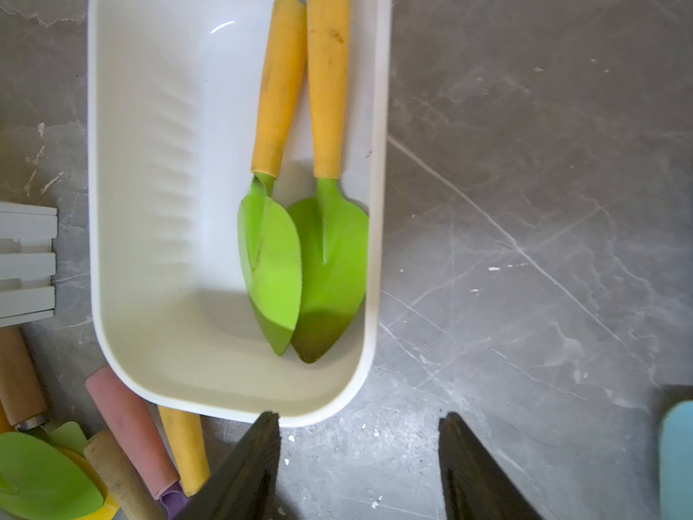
- Depth check: which is nearer the camera, the surface at [451, 487] or the storage box at [163, 203]?
= surface at [451, 487]
- What's the camera depth reading for the surface at [582, 493]? Measure in inches. Digits only.
= 7
- Give the depth of the surface at [516, 435] relative to the camera. Measure in inches. Digits only.
= 7
- The surface at [320, 467] — depth? Measure in inches. Digits only.
= 9
